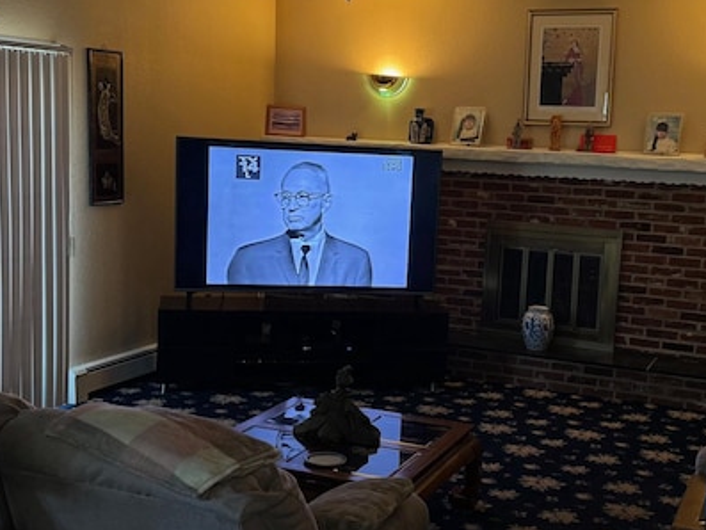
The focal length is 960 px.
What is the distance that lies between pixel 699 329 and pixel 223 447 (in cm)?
454

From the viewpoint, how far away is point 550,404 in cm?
554

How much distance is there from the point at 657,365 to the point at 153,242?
125 inches

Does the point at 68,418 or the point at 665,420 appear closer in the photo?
the point at 68,418

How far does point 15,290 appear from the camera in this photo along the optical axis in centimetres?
501

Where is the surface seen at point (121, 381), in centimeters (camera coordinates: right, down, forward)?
(-137, 69, 581)

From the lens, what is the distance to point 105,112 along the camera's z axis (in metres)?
5.48

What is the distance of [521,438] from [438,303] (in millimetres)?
1774

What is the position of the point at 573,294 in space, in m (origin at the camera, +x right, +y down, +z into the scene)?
(1.43, 0.19, 6.12)

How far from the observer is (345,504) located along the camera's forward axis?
2.36 metres

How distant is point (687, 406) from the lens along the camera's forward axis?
215 inches

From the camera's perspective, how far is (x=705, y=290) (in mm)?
5749

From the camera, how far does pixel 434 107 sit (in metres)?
6.62

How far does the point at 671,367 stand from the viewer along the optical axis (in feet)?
18.4

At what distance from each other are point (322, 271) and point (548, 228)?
1517 mm

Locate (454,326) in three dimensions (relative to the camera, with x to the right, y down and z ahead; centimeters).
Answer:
(70, 42, 657)

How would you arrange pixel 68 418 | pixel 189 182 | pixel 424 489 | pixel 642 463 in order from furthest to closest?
1. pixel 189 182
2. pixel 642 463
3. pixel 424 489
4. pixel 68 418

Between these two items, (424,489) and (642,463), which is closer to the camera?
(424,489)

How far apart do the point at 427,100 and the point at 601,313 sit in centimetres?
191

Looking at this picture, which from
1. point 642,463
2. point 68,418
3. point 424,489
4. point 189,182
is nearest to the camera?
point 68,418

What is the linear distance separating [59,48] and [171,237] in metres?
1.54

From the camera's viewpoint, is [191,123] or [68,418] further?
[191,123]

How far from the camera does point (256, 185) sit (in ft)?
18.6
